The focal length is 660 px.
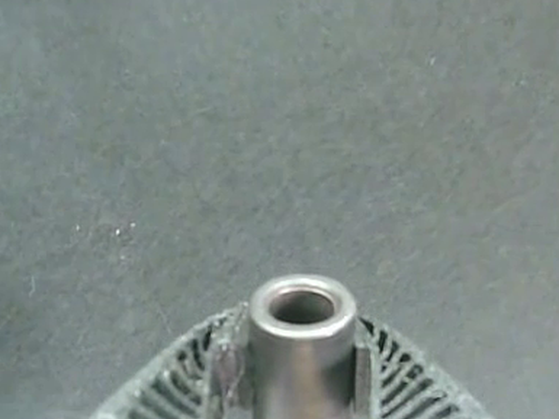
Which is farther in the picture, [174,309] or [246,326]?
[174,309]

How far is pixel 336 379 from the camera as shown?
0.122 m

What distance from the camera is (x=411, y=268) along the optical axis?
0.791 ft

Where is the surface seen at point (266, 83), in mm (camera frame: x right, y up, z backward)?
(-5, 45, -238)

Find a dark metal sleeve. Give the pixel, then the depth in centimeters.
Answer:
(302, 371), 11.9 centimeters

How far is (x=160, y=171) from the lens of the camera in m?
0.220

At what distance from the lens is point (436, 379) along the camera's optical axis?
106mm

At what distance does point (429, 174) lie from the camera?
251 mm

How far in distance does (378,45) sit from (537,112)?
0.076 metres

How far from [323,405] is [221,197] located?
11.3 cm

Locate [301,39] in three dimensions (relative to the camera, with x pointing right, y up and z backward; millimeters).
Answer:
(8, 63, -246)

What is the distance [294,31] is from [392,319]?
0.112 meters

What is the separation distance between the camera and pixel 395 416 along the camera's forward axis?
10.0 cm

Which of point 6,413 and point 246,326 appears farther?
point 6,413

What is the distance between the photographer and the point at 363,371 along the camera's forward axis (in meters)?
0.122

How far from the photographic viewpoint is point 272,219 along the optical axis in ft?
0.750

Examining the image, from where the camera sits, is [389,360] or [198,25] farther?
[198,25]

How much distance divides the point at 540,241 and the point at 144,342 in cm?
16.0
